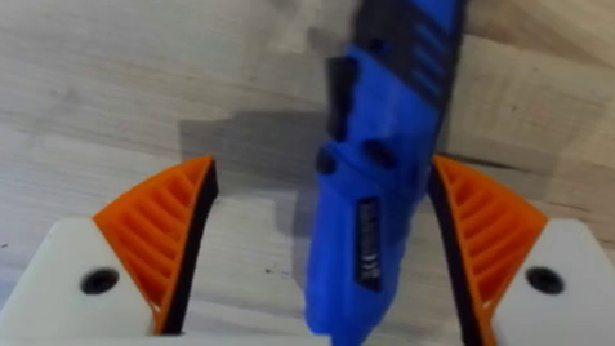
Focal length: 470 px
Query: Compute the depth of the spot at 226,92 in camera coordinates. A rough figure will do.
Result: 0.22 meters
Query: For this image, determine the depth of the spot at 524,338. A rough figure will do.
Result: 0.09 meters
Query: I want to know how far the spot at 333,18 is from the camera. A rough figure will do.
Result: 0.21 meters
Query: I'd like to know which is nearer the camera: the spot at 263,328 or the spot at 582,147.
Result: the spot at 582,147
